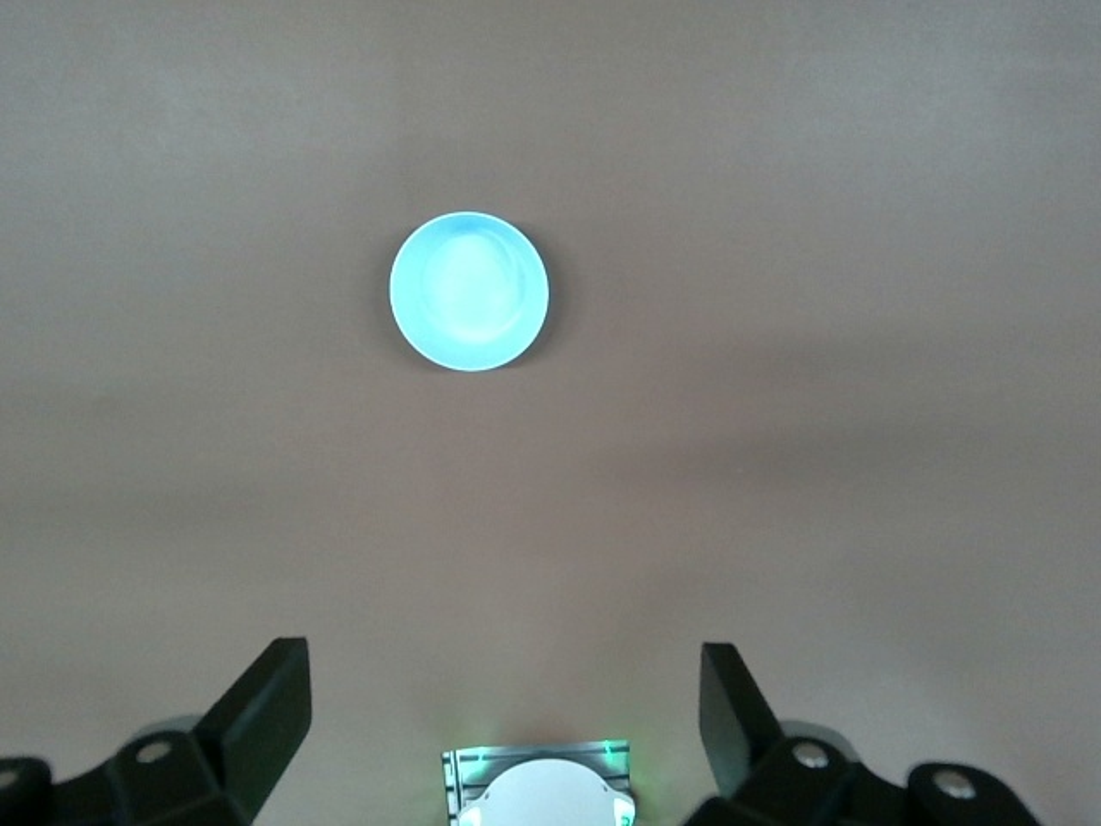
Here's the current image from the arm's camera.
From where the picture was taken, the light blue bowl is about 54 cm away.
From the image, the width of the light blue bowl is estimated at 12 cm.
